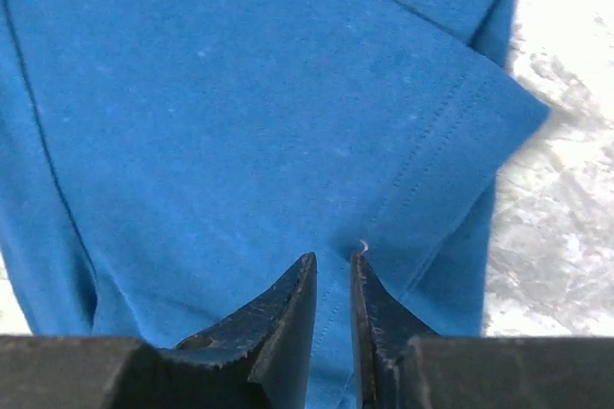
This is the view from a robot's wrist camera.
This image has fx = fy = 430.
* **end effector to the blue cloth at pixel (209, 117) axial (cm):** 5.1
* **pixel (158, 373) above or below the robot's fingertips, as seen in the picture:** below
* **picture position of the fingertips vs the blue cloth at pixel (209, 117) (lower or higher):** lower
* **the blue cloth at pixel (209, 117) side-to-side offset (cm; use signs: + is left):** 4.8
